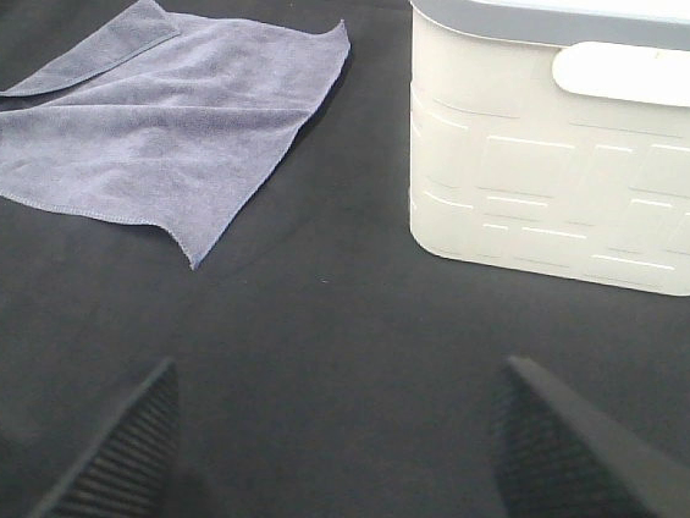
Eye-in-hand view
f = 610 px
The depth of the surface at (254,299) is forty-three centimetres.
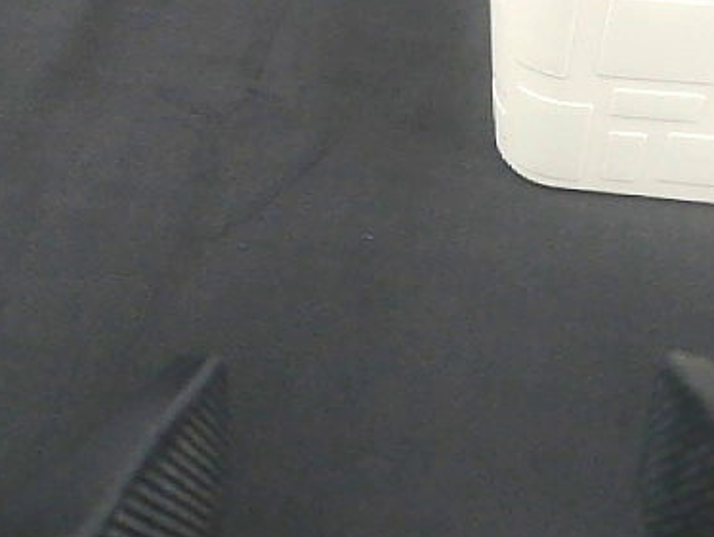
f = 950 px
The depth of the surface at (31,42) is fifty-two centimetres.
